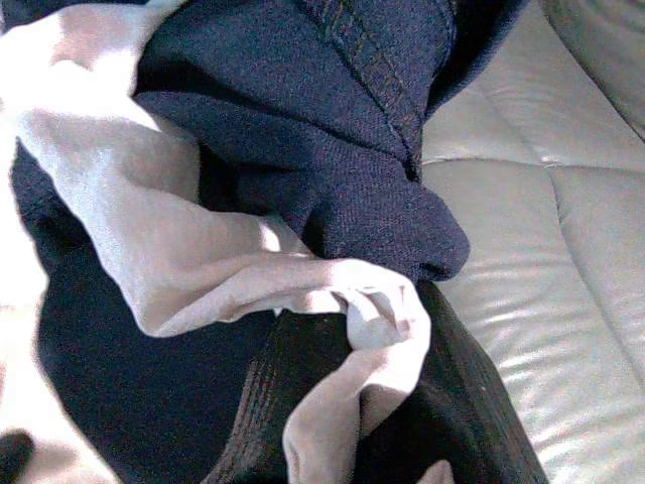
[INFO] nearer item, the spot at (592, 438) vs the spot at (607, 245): The spot at (592, 438)
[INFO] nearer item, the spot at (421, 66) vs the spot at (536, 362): The spot at (421, 66)
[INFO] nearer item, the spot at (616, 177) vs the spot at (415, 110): The spot at (415, 110)
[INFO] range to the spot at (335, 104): 7.5 centimetres
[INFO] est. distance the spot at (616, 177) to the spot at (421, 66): 64.5 centimetres
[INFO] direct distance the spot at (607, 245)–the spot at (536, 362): 21.4 centimetres
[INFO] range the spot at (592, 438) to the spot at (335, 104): 43.1 centimetres
